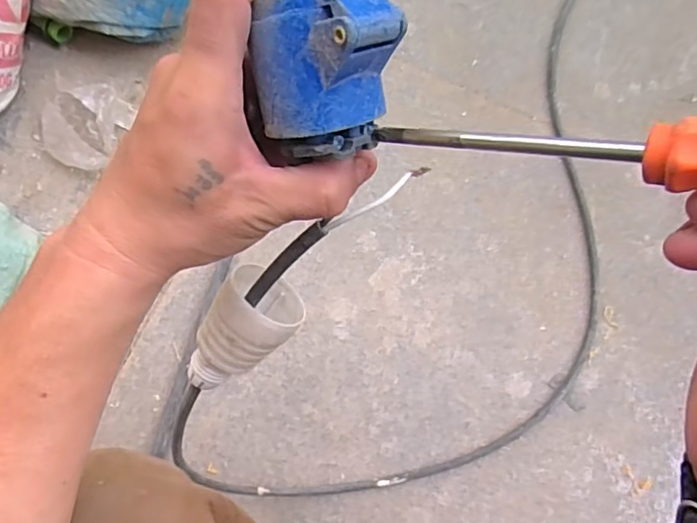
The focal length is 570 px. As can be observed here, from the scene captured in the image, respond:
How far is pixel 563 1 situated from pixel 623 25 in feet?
0.263

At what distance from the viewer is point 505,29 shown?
0.692 metres

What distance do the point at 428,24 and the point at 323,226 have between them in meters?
0.513

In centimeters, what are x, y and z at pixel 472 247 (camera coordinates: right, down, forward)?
(14.0, -1.6, 64.3)

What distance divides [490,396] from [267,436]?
0.806 feet

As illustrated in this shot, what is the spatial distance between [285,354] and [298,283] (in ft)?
0.263

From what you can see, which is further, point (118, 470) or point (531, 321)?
point (531, 321)

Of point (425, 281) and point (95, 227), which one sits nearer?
point (95, 227)

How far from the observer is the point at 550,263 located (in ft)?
2.112

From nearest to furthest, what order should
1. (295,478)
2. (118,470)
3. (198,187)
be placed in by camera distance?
(198,187) → (118,470) → (295,478)

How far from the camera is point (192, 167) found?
0.210 metres

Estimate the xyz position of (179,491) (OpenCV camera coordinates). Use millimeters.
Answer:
(-87, 118, 290)

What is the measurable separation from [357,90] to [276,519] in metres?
0.510

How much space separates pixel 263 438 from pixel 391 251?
0.250 m

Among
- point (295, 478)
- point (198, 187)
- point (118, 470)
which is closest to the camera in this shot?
point (198, 187)

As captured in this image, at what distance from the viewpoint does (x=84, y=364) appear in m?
0.228

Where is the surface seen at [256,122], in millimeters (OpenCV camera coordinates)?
(-36, -55, 225)

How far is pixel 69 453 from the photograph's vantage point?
231 mm

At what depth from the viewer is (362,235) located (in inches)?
25.66

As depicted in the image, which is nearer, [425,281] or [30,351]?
[30,351]

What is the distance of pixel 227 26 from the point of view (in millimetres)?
197

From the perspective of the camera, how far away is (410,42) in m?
0.690

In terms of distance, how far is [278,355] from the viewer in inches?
24.64
